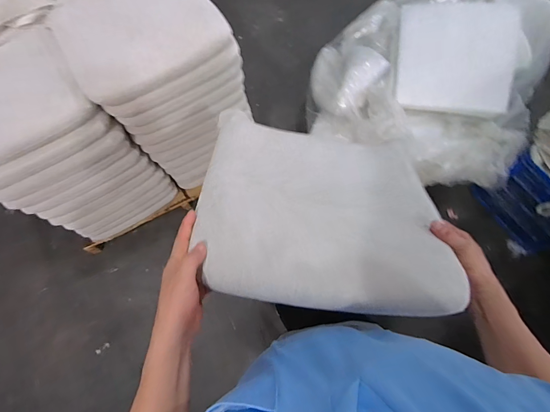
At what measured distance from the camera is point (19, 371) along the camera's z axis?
1346mm

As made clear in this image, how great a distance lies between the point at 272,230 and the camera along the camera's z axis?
0.470 metres

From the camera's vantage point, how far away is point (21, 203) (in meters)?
1.004

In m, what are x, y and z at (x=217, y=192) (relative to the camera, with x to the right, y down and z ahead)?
(-0.096, -0.022, 0.507)

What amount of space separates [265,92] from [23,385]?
1.859m

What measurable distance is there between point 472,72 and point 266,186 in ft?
4.921

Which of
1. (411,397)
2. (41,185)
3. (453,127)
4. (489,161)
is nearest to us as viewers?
(411,397)

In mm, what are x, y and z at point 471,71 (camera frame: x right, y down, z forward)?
(958, -658, 1501)

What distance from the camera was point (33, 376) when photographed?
52.44 inches

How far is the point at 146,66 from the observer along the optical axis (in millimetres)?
841

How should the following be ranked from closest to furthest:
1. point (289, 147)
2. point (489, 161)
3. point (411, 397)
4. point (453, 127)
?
point (411, 397) → point (289, 147) → point (489, 161) → point (453, 127)

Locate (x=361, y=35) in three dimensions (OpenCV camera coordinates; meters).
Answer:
(0.453, -0.894, 1.597)

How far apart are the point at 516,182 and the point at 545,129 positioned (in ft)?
0.761

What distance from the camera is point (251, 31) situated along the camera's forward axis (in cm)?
198.7

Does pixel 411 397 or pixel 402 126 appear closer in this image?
pixel 411 397

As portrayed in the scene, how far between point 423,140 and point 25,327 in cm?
201.5

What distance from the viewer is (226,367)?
1325 mm

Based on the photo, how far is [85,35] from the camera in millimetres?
856

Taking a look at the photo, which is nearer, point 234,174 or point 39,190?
point 234,174

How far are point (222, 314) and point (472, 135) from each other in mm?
1404

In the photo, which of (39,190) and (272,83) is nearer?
(39,190)

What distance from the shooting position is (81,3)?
0.910 m

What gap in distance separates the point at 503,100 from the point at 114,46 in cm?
162.4
